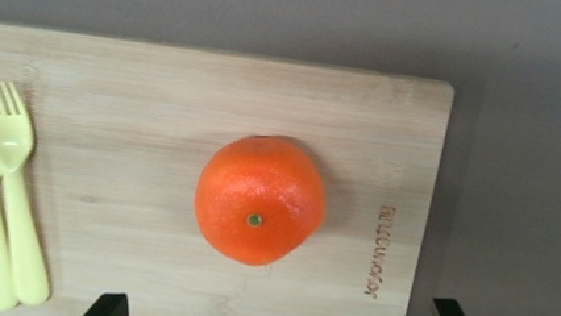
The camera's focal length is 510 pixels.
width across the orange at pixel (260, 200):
7.4 cm.
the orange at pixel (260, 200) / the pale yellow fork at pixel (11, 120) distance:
17.2 cm.
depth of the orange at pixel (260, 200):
27.7 cm.
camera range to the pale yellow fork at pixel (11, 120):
31.8 cm.
